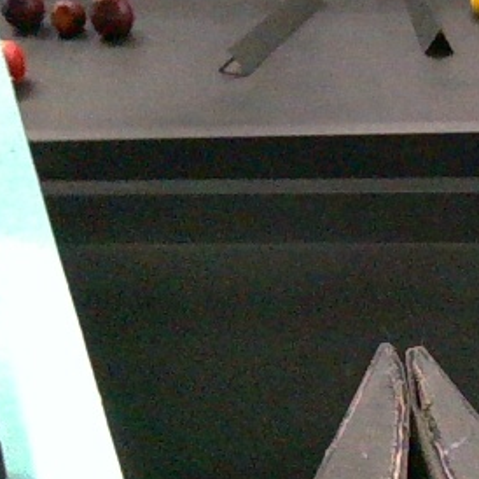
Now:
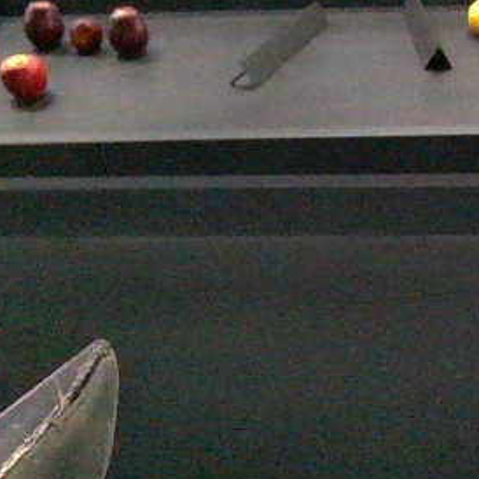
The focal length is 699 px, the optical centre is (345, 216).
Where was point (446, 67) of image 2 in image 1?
[447, 52]
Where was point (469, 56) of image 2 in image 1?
[471, 40]
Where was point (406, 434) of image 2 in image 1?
hidden
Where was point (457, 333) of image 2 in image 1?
[461, 354]
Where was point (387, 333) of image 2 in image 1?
hidden
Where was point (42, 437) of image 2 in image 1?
on the gripper
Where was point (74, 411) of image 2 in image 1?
on the gripper
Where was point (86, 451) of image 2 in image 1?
on the gripper
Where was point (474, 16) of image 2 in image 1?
out of view
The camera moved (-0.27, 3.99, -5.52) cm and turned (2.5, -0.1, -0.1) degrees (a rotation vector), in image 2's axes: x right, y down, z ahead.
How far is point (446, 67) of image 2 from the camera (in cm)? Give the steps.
Match in image 1: (447, 52)
Lens distortion: small
Without the rotation = (447, 52) rotated by (-2.5, 0.1, 0.1) degrees = (448, 84)
Parallax in y = 84 − 67 = 17 px
Pixels from centre = 84 − 216 = -132 px
Depth = (focal length × move down − pixels from centre × move ahead) ÷ parallax = (699 × 3.99 − (-132) × (-5.52)) ÷ 17 = (2789.01 − 728.64) ÷ 17 = 2060.37 ÷ 17 = 121.2 cm
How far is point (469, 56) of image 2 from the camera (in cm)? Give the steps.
Match in image 1: (471, 40)
Lens distortion: small
Without the rotation = (471, 40) rotated by (-2.5, 0.1, 0.1) degrees = (471, 72)
Parallax in y = 72 − 56 = 16 px
Pixels from centre = 72 − 216 = -144 px
Depth = (focal length × move down − pixels from centre × move ahead) ÷ parallax = (699 × 3.99 − (-144) × (-5.52)) ÷ 16 = (2789.01 − 794.88) ÷ 16 = 1994.13 ÷ 16 = 124.6 cm
